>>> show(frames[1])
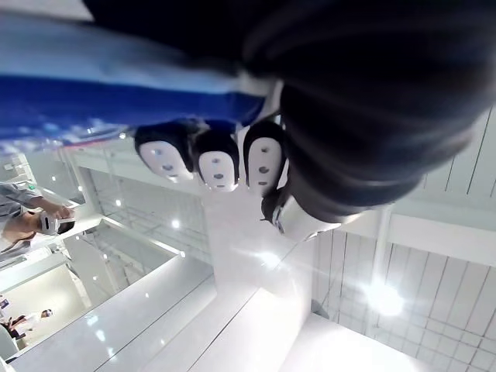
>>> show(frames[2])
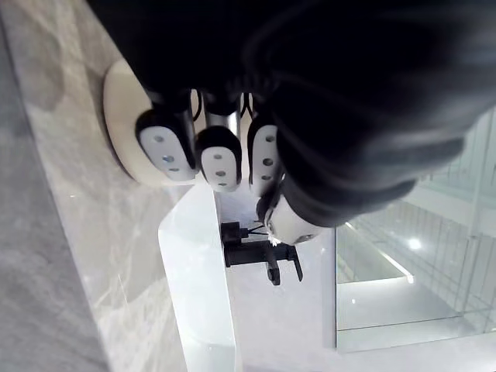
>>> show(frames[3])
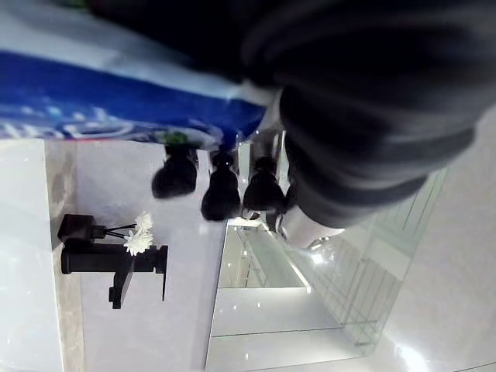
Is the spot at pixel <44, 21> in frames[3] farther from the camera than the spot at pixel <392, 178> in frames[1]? No
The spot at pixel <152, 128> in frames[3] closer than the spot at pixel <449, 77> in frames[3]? No
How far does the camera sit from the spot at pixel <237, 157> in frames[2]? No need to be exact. 11 centimetres
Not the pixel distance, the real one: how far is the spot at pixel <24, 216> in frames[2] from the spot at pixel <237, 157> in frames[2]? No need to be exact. 9 centimetres
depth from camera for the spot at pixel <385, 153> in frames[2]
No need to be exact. 6 centimetres
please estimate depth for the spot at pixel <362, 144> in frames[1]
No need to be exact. 6 centimetres
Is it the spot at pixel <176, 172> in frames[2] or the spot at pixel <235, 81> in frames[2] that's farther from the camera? The spot at pixel <176, 172> in frames[2]
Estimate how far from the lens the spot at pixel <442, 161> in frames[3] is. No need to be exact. 6 centimetres
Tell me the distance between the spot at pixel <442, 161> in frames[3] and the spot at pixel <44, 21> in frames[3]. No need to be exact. 10 centimetres
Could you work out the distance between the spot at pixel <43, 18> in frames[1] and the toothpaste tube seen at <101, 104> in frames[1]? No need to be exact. 2 centimetres
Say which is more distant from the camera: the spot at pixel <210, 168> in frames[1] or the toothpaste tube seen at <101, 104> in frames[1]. The spot at pixel <210, 168> in frames[1]
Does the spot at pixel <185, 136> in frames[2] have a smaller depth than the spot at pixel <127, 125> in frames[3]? No
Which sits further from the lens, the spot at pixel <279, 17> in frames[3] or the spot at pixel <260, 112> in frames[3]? The spot at pixel <260, 112> in frames[3]
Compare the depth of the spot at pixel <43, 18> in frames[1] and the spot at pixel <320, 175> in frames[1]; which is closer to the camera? The spot at pixel <43, 18> in frames[1]
